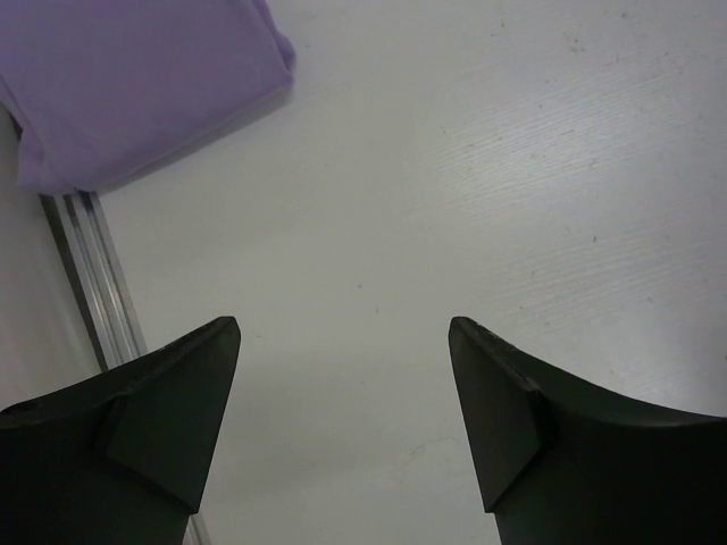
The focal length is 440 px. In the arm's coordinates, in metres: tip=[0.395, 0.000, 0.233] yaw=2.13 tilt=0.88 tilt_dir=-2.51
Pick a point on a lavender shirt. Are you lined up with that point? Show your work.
Lavender shirt: at (136, 78)
Going straight down, the gripper lands at: (374, 298)
Gap right in the picture: about -0.181 m
Gap up in the picture: about 0.173 m
Picture right, in the arm's axes = (cos(yaw), sin(yaw)) = (cos(2.13), sin(2.13)) = (-0.531, 0.848)
Picture up, in the arm's axes = (-sin(yaw), cos(yaw)) = (-0.848, -0.531)
Move = gap right * picture right + gap up * picture up = -0.181 * (-0.531, 0.848) + 0.173 * (-0.848, -0.531) = (-0.051, -0.245) m
Target = tip + move = (0.395, 0.000) + (-0.051, -0.245) = (0.344, -0.245) m
Distance to move = sqrt((-0.051)^2 + (-0.245)^2) = 0.250 m
Lined up (within 0.02 m)? 0.250 >= 0.02, so no
